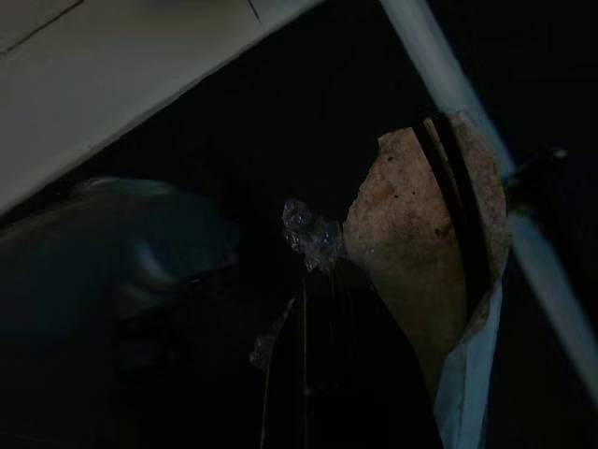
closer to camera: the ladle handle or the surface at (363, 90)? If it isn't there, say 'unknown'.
unknown
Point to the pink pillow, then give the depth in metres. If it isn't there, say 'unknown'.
unknown
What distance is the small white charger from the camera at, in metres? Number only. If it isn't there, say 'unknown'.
unknown
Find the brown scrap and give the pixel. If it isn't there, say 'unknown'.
(420, 243)
